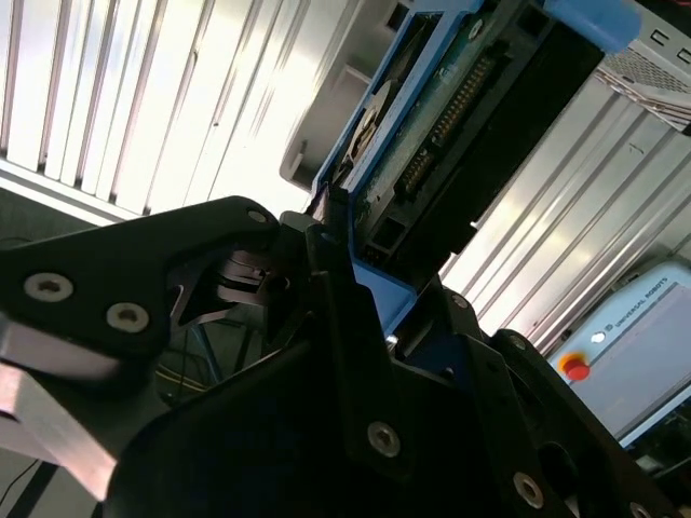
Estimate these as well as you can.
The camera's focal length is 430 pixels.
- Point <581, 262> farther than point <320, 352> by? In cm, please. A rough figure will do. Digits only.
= 45
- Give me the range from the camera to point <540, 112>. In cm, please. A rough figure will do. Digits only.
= 11
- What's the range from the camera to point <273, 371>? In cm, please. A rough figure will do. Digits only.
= 8
